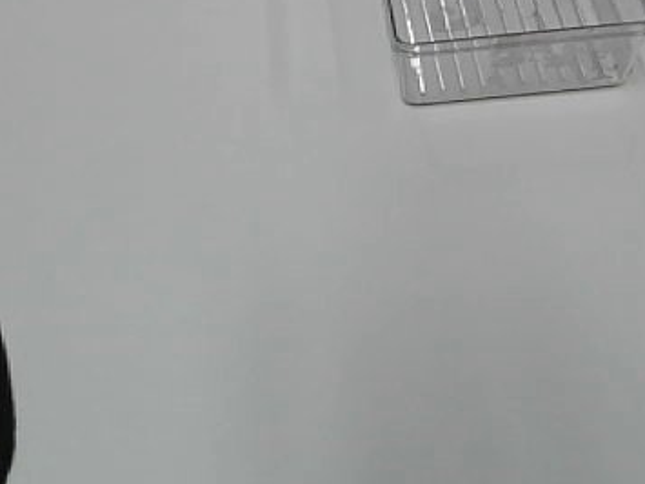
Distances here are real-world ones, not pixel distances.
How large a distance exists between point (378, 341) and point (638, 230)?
0.136 m

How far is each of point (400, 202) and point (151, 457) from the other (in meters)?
0.162

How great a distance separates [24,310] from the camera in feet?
1.368

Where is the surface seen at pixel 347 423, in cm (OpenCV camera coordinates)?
(1.1, 7.3, 37.9)

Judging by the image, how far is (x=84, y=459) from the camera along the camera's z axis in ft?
1.237

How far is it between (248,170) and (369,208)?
6.6 centimetres

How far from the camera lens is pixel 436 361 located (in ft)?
1.286

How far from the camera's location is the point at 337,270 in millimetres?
419

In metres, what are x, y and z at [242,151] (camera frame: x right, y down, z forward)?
(-0.041, -0.046, 0.462)

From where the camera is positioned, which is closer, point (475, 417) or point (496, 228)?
point (475, 417)

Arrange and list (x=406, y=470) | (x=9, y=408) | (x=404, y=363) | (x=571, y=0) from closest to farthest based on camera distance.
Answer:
(x=9, y=408) → (x=406, y=470) → (x=404, y=363) → (x=571, y=0)

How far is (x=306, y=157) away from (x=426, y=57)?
0.080m

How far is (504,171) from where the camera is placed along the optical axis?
447mm

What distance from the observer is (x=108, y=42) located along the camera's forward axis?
51.2 cm

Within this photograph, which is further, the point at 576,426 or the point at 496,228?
the point at 496,228

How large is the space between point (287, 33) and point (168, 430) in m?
0.238

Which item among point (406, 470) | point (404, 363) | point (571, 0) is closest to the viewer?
point (406, 470)

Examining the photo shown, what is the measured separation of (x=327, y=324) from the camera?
1.325ft

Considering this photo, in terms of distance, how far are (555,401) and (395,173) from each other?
13.5 centimetres

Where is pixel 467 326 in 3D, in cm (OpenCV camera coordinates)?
(6.4, 3.7, 40.0)

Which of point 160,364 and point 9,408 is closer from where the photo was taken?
point 9,408

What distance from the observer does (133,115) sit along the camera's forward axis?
0.479 meters

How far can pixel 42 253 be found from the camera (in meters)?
0.434
